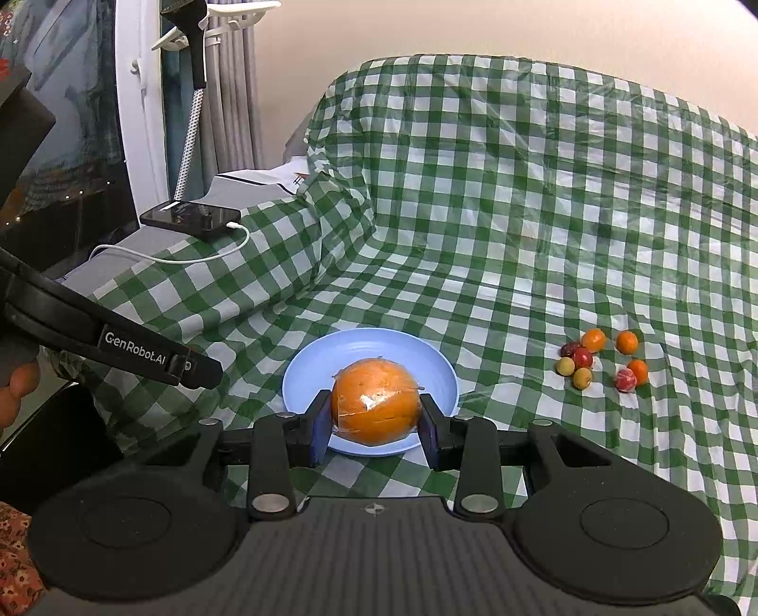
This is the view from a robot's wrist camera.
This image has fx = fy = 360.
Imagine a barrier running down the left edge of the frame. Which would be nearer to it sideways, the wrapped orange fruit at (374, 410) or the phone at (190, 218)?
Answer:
the phone
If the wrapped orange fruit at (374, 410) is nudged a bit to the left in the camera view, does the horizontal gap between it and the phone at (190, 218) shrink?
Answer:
yes
